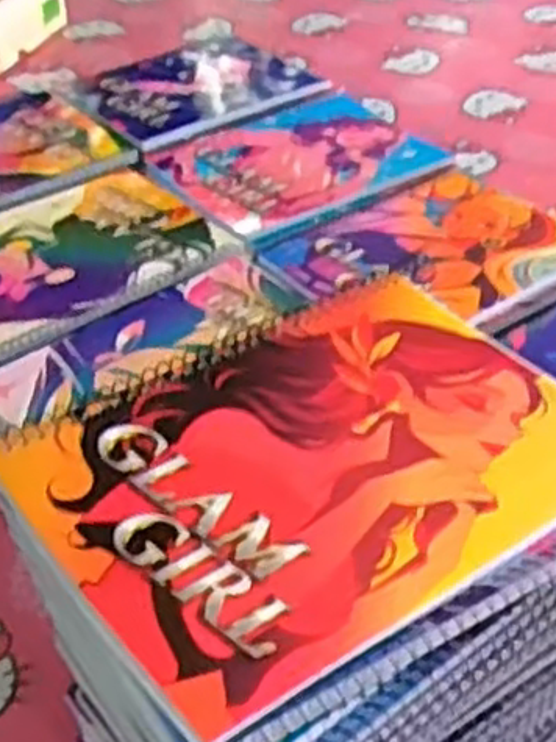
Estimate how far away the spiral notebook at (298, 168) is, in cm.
81.2
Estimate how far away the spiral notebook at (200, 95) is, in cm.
94.0
